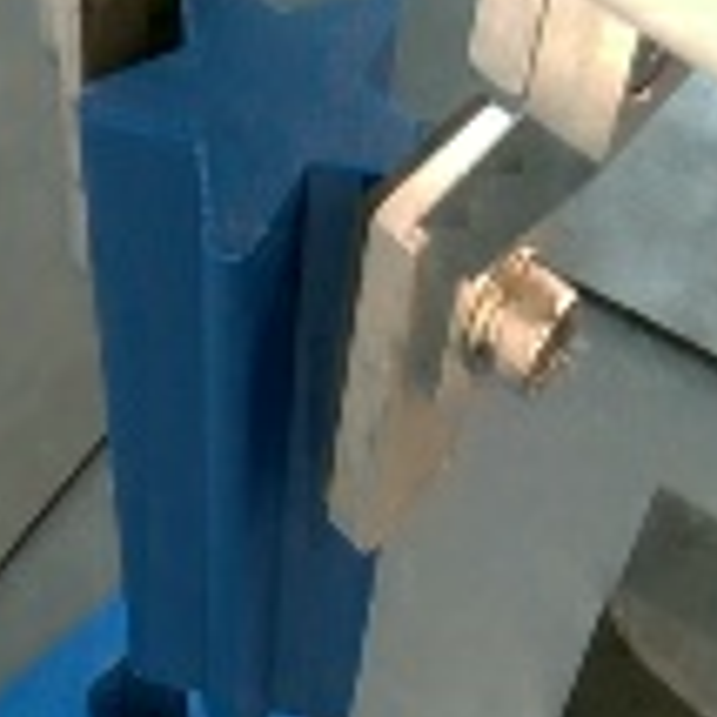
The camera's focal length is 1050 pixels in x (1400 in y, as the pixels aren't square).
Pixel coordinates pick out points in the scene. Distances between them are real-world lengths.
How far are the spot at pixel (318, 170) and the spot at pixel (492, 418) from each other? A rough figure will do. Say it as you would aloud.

forty-eight centimetres

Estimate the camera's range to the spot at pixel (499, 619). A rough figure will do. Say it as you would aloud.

fifty-two centimetres

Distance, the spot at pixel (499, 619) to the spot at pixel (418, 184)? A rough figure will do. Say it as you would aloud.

forty-two centimetres

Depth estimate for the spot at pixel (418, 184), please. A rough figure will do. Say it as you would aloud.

eleven centimetres

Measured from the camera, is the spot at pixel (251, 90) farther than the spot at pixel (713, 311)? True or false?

false

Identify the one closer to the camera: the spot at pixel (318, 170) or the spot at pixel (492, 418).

the spot at pixel (318, 170)

